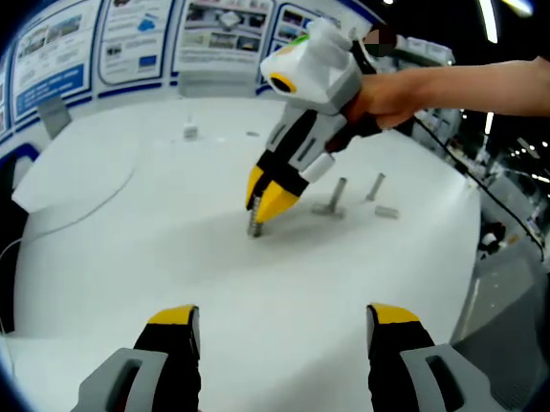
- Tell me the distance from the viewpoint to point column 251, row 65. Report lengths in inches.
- Around 71.9 in.
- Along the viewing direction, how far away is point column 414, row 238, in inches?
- It's roughly 11.8 in from the lens.
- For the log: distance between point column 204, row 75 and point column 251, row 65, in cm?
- About 134.8 cm.
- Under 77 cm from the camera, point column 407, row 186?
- yes
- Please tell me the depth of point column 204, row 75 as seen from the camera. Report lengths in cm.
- Roughly 81.4 cm from the viewpoint.
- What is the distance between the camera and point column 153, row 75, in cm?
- 137.8 cm, roughly.
